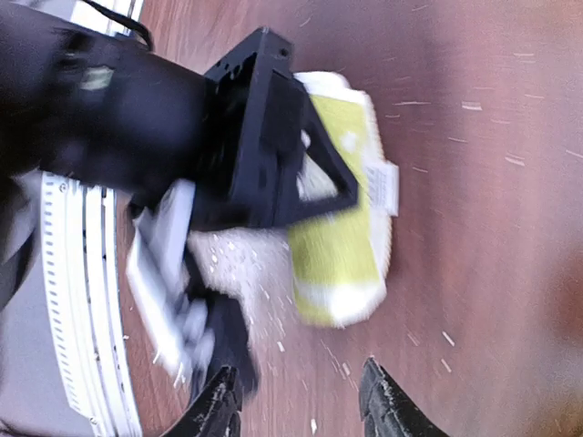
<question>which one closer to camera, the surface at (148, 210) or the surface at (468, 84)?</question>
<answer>the surface at (148, 210)</answer>
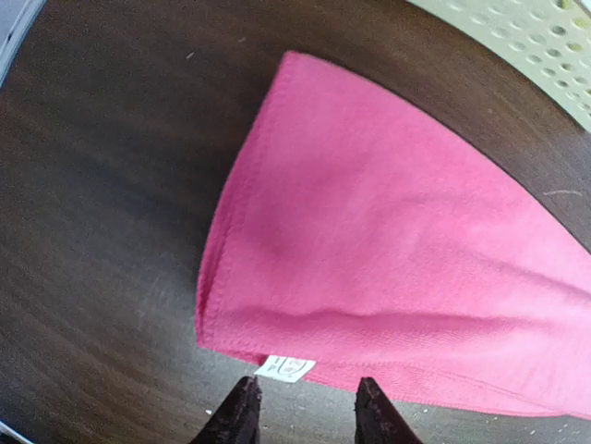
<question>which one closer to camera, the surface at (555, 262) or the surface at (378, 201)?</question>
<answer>the surface at (378, 201)</answer>
